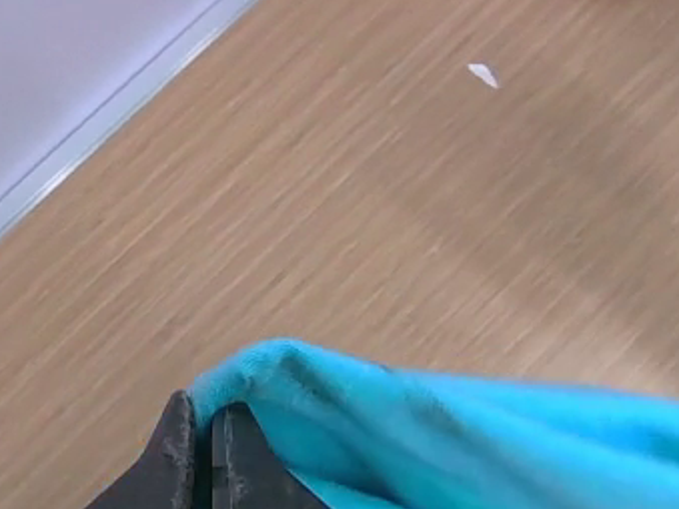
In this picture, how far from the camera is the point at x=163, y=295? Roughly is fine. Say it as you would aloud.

twenty-three inches

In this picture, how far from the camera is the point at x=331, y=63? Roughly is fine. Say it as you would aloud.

twenty-six inches

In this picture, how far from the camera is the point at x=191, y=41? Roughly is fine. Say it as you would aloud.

twenty-seven inches

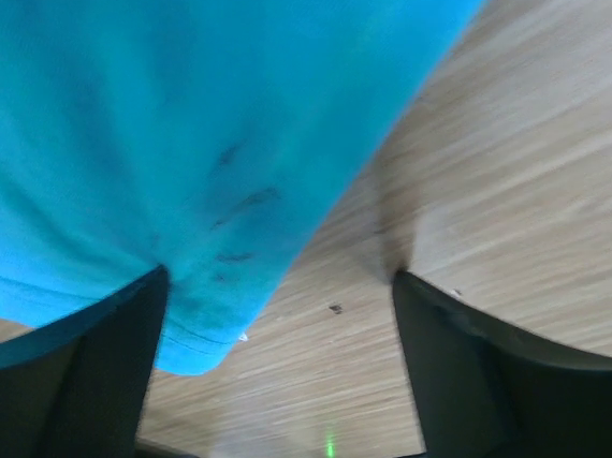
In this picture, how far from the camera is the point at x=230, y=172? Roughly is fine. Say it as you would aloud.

four inches

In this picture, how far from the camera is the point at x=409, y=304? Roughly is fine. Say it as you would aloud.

five inches

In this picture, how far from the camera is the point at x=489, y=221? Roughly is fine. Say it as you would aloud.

five inches

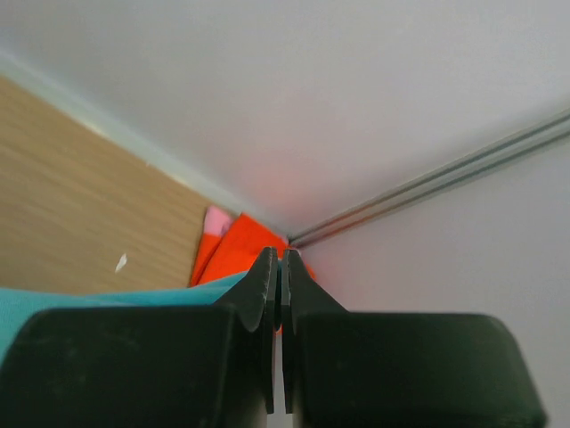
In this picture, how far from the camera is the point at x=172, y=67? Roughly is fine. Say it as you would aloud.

twenty inches

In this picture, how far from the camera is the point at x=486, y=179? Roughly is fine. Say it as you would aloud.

twenty-one inches

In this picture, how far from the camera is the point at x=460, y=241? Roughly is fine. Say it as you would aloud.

twenty inches

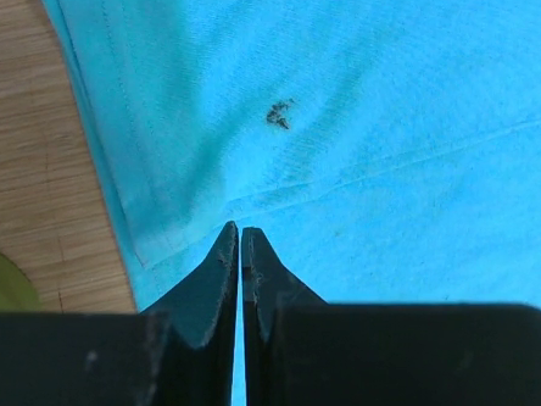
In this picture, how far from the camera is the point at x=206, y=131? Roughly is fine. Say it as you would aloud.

seven inches

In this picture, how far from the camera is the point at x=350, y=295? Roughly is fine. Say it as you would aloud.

nine inches

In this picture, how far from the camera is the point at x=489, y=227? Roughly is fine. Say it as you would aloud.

nine inches

